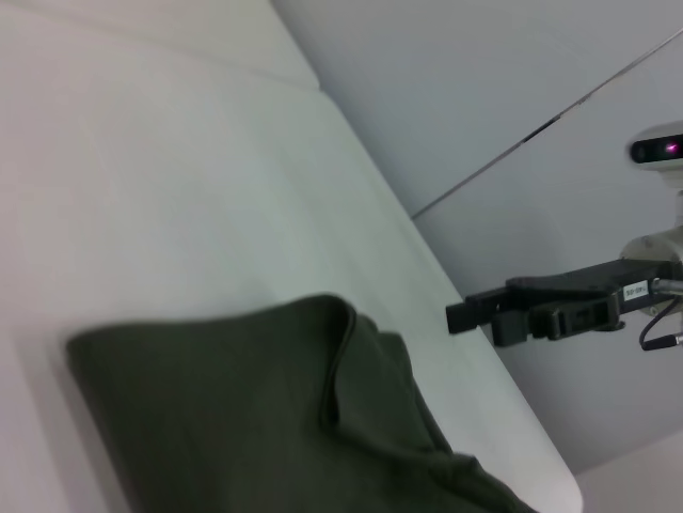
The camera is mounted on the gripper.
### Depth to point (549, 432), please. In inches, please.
32.7 inches

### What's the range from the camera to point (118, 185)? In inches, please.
15.6 inches

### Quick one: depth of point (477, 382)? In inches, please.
27.2 inches

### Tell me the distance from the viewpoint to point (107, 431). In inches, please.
11.3 inches

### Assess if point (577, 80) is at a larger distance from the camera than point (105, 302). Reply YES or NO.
YES

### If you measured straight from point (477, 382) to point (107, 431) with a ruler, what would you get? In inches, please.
18.9 inches

